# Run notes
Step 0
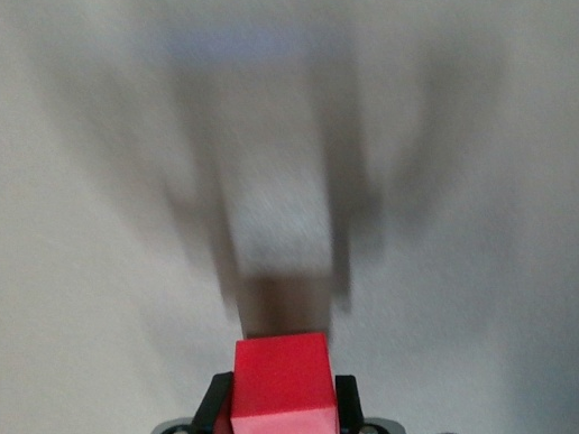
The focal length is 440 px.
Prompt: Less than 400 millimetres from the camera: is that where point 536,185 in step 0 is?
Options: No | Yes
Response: Yes

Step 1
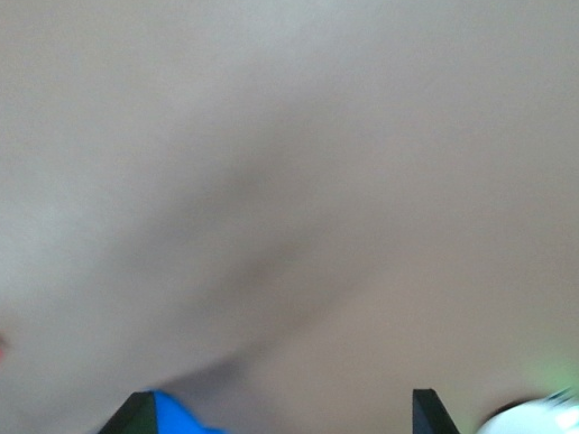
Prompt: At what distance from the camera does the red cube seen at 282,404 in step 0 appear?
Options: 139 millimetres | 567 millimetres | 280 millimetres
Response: 139 millimetres

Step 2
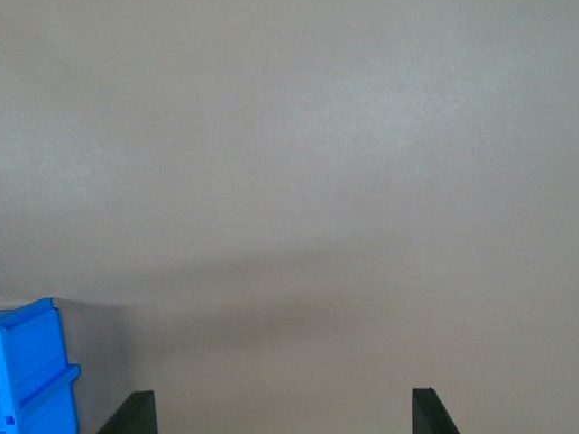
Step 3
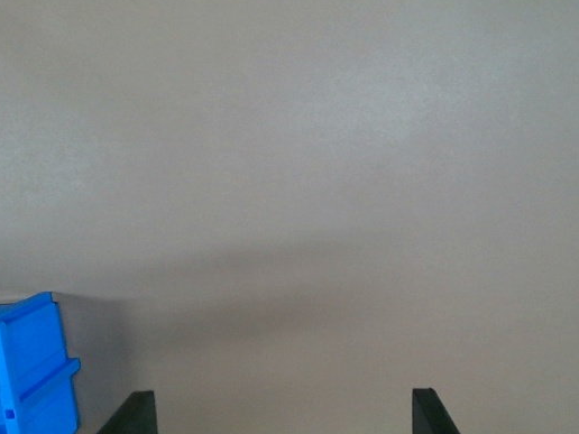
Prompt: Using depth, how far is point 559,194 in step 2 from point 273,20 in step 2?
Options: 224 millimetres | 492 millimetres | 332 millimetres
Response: 492 millimetres

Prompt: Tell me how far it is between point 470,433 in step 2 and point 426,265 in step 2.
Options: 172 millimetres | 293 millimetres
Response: 293 millimetres

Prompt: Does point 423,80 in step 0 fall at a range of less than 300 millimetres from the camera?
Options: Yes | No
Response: Yes

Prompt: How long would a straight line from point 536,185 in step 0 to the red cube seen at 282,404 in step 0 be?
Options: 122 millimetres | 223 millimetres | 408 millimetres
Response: 122 millimetres

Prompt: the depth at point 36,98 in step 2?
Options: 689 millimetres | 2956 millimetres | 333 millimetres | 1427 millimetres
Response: 689 millimetres

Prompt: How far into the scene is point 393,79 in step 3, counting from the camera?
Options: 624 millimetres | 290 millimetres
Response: 624 millimetres

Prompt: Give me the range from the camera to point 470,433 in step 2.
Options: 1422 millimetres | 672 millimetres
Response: 672 millimetres

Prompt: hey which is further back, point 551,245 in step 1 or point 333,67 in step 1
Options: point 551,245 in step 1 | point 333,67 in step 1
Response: point 551,245 in step 1

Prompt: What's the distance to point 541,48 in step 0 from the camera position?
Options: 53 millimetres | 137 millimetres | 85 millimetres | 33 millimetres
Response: 137 millimetres

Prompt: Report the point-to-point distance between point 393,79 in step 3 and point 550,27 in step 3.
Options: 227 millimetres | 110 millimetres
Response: 227 millimetres

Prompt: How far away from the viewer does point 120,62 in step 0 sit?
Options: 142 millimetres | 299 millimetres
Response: 142 millimetres

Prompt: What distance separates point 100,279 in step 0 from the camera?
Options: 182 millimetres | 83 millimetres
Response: 182 millimetres

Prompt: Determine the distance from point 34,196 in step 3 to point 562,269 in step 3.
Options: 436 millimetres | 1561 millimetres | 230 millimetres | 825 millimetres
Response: 825 millimetres

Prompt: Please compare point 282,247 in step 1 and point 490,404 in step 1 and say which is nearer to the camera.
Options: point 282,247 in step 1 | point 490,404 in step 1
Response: point 282,247 in step 1

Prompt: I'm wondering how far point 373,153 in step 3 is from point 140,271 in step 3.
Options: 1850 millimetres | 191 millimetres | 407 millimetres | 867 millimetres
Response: 407 millimetres

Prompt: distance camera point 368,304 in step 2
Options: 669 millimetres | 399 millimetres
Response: 669 millimetres

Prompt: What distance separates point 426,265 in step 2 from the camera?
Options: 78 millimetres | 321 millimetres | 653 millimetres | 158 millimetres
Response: 653 millimetres

